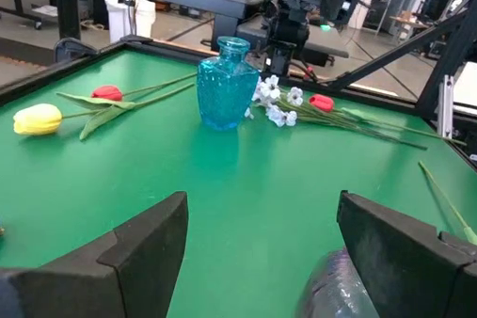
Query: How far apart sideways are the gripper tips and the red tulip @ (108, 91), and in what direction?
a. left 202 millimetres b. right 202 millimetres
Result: a.
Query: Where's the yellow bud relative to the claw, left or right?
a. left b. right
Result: a.
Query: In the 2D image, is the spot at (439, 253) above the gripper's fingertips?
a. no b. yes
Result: a.
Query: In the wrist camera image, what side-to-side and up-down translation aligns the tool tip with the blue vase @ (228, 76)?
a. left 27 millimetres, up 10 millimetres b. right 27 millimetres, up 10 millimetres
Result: a.
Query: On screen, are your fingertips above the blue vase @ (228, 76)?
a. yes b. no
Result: b.
